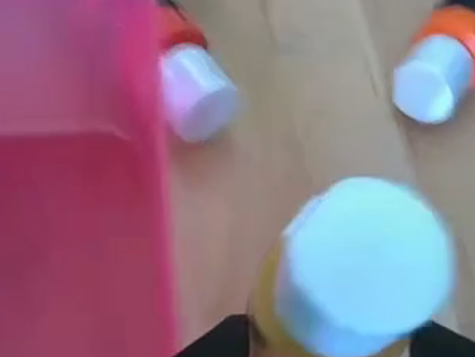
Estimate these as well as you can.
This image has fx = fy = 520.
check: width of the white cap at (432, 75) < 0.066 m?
Yes
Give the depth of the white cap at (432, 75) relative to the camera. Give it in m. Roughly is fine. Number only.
0.20
